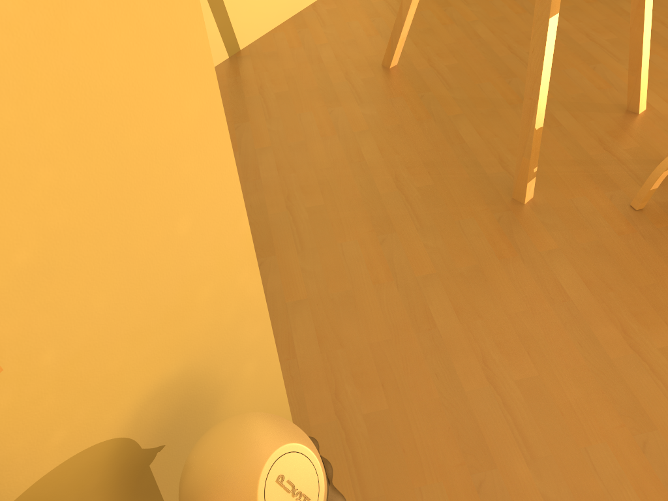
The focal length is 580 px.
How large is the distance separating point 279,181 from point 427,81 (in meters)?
0.89

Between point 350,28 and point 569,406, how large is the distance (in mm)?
2217

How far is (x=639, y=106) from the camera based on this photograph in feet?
7.27

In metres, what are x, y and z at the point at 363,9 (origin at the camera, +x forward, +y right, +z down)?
(3.10, 0.16, -1.29)

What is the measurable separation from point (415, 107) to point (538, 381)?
1.32 meters

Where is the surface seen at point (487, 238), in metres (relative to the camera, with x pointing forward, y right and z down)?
(1.81, 0.48, -0.04)

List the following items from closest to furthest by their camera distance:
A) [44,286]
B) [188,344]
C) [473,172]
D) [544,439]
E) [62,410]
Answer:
[44,286]
[62,410]
[188,344]
[544,439]
[473,172]

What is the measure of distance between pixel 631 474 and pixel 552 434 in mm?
174

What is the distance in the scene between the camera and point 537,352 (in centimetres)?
150

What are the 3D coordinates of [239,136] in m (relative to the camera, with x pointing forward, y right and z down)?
(2.30, -0.38, -0.46)

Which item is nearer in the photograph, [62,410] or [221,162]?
[62,410]

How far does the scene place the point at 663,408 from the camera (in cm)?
137

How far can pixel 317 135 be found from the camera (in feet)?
7.45

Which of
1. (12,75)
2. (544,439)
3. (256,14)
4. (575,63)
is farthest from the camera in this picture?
(256,14)

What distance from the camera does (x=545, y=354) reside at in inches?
58.7

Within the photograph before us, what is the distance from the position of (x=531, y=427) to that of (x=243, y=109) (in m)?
1.71

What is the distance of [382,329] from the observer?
158cm

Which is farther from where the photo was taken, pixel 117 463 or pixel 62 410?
pixel 117 463

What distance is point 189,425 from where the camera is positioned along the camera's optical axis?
101 centimetres

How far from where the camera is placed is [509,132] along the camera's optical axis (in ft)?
7.25

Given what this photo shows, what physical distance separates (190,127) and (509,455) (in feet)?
3.34

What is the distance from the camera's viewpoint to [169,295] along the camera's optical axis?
32.9 inches

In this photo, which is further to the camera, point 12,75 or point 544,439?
point 544,439
